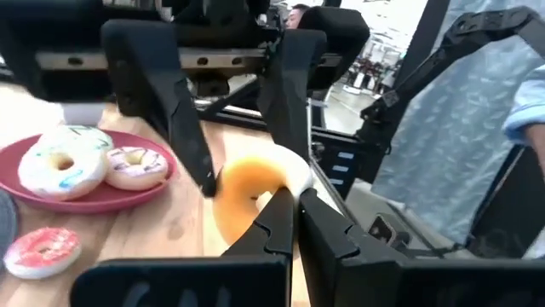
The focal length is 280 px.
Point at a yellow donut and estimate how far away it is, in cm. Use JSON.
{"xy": [269, 169], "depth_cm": 10.6}
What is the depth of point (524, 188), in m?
1.749
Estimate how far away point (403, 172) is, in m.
2.461
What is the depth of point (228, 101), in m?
0.694
